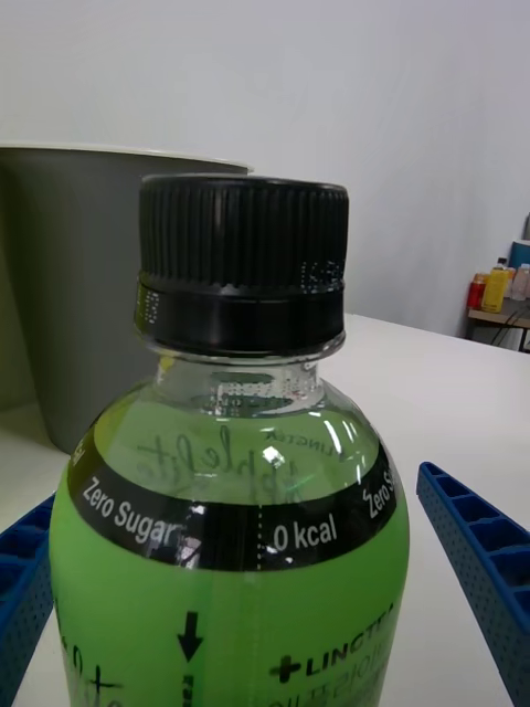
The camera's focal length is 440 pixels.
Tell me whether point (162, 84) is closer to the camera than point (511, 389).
Yep
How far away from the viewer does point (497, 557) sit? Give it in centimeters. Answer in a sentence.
The depth of point (497, 557) is 9.6 cm.
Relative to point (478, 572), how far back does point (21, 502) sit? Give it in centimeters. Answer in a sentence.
From the camera, point (21, 502) is more distant than point (478, 572) by 20.3 cm.
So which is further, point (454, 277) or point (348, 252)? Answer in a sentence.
Of point (454, 277) and point (348, 252), the one sitting further away is point (454, 277).
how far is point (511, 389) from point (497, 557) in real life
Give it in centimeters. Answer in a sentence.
As the crow flies, point (497, 557) to point (511, 389) is 52.8 cm.
